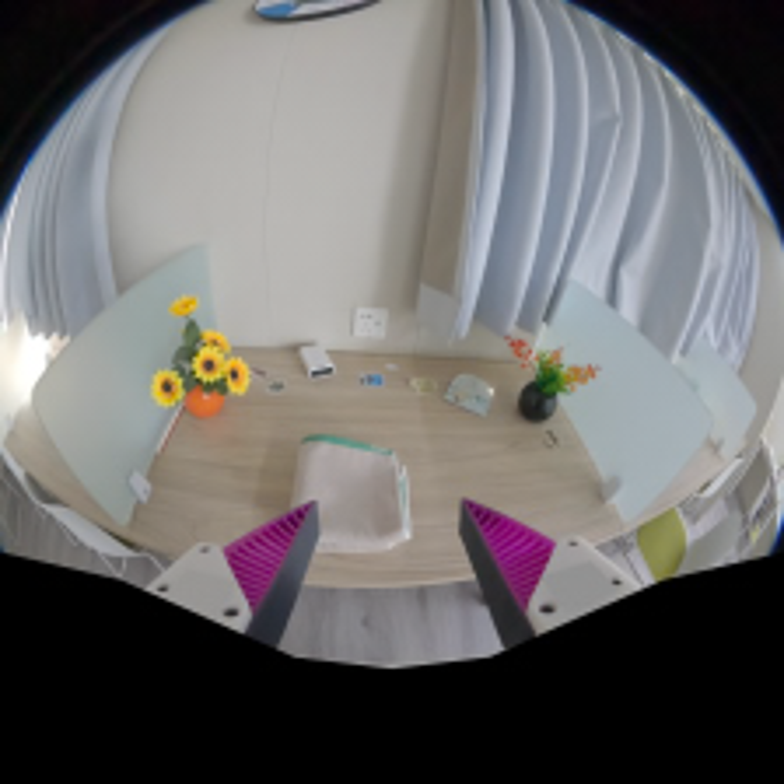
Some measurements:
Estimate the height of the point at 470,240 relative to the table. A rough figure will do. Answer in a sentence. Measured up from the table, the point at 470,240 is at 0.38 m.
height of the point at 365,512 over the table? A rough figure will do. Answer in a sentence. The point at 365,512 is 0.06 m above the table.
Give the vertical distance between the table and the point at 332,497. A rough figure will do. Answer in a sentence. Measured up from the table, the point at 332,497 is at 0.06 m.
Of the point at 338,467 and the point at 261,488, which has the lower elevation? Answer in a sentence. Of the point at 338,467 and the point at 261,488, the point at 261,488 is lower.
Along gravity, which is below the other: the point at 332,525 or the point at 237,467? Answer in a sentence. Of the point at 332,525 and the point at 237,467, the point at 237,467 is lower.
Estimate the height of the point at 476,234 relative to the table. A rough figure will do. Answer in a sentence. Relative to the table, the height of the point at 476,234 is 0.39 m.
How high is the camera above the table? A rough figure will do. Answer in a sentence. The camera is 0.47 m above the table.
